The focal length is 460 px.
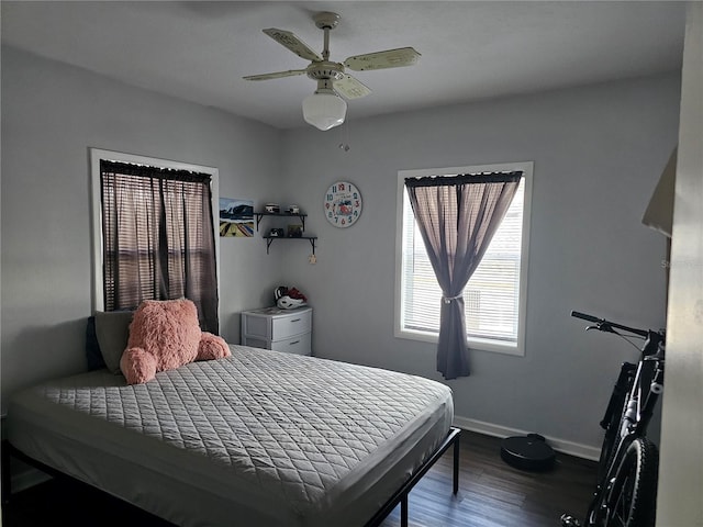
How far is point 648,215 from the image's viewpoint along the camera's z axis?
828mm

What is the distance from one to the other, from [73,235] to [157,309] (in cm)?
71

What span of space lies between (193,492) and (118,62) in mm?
2515

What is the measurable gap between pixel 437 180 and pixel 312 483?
8.72ft

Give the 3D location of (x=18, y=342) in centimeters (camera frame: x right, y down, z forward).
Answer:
(-201, 47, 278)

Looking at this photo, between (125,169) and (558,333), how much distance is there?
10.9 ft

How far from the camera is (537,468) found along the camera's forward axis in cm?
307

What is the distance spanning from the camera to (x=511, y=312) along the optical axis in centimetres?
362

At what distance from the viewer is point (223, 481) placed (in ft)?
5.98

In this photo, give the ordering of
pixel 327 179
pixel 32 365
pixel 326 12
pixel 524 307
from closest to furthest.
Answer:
pixel 326 12
pixel 32 365
pixel 524 307
pixel 327 179

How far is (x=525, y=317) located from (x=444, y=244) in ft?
2.75

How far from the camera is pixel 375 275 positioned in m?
4.16

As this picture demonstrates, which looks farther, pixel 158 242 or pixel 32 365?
pixel 158 242

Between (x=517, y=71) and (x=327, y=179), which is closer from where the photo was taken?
(x=517, y=71)

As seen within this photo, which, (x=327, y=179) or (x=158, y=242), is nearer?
(x=158, y=242)

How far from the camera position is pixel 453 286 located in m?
3.74

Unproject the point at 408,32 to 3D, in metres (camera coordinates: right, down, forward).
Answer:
(0.29, -1.20, 2.39)

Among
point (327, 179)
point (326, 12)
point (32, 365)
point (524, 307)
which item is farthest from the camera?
point (327, 179)

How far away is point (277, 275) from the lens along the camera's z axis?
184 inches

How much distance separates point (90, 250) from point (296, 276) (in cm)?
196

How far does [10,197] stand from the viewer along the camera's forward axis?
8.81 feet

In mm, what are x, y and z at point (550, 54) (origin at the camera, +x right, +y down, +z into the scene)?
(1150, -1207, 2666)

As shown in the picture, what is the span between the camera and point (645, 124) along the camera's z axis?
3.02m
